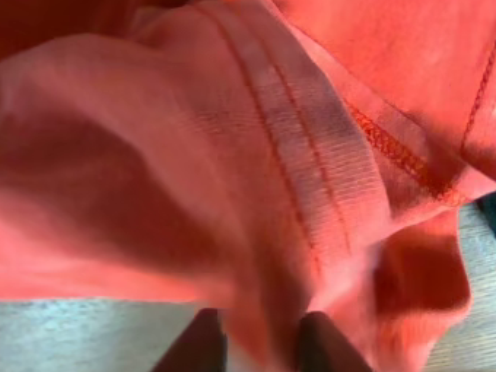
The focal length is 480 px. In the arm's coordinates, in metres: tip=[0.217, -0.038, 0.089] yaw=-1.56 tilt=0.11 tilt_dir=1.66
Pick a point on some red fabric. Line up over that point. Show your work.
Red fabric: at (261, 155)
Spot straight below the gripper: (290, 147)
Gap right in the image: about -0.003 m
Gap up in the image: about 0.029 m
Image right, in the arm's axes = (cos(yaw), sin(yaw)) = (cos(-1.56), sin(-1.56)) = (0.011, -1.000)
Image up, in the arm's axes = (-sin(yaw), cos(yaw)) = (1.000, 0.011)
Move = gap right * image right + gap up * image up = -0.003 * (0.011, -1.000) + 0.029 * (1.000, 0.011) = (0.029, 0.003) m
New position = tip + move = (0.217, -0.038) + (0.029, 0.003) = (0.246, -0.035) m
Length of the move = sqrt(0.029^2 + 0.003^2) = 0.029 m
Lined up before moving (within 0.02 m)? 0.029 >= 0.02, so no
